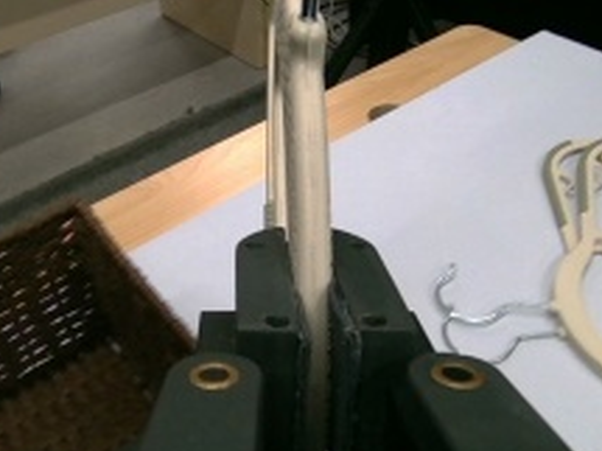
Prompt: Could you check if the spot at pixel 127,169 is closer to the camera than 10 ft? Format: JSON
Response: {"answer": true}

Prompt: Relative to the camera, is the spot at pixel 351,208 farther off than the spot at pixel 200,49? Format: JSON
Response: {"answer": false}

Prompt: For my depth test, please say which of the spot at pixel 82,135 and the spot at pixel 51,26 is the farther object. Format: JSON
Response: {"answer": "spot at pixel 82,135"}

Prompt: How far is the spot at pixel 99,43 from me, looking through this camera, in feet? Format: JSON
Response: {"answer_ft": 6.7}

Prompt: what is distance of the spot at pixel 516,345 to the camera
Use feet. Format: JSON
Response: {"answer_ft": 1.4}

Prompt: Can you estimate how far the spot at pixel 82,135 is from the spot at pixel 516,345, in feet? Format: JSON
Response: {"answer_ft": 4.8}

